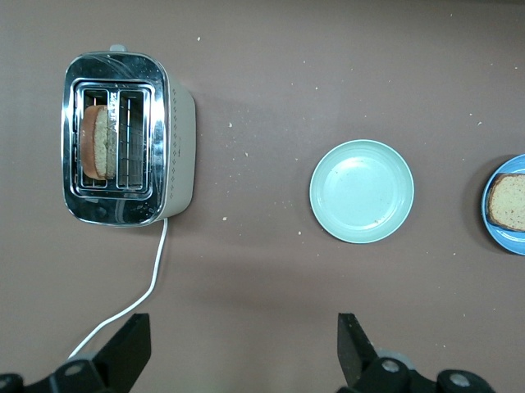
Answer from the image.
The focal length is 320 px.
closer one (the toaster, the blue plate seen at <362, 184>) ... the toaster
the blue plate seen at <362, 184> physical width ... 19.7 centimetres
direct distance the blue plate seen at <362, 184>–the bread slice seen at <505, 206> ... 27.3 centimetres
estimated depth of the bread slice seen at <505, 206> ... 59.8 centimetres
